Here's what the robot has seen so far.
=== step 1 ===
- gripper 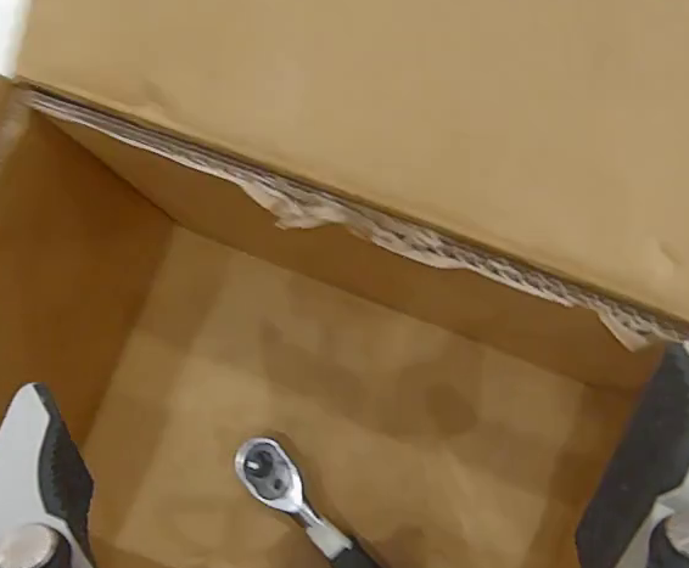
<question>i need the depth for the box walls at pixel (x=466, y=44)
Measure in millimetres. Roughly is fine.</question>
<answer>about 190 millimetres</answer>
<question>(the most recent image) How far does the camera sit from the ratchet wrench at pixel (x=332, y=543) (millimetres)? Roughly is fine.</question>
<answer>about 315 millimetres</answer>
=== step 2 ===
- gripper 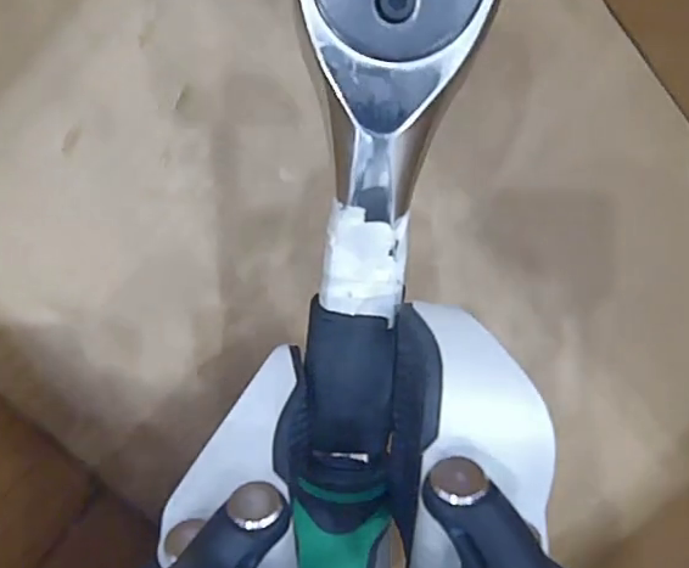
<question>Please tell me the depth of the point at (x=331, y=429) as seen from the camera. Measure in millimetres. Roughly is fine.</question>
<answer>about 113 millimetres</answer>
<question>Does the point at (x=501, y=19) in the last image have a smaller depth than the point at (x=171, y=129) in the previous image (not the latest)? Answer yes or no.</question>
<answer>yes</answer>
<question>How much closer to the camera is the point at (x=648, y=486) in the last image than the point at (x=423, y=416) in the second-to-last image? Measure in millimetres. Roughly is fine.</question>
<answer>138 millimetres</answer>
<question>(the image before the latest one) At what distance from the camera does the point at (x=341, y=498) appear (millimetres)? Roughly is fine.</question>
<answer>about 336 millimetres</answer>
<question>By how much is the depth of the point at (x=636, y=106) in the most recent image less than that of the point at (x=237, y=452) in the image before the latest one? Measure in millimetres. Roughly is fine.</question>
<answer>166 millimetres</answer>
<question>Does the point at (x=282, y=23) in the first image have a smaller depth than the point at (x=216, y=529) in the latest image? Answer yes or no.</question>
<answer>no</answer>
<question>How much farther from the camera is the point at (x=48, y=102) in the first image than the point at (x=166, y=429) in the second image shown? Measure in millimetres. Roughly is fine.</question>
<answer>43 millimetres</answer>
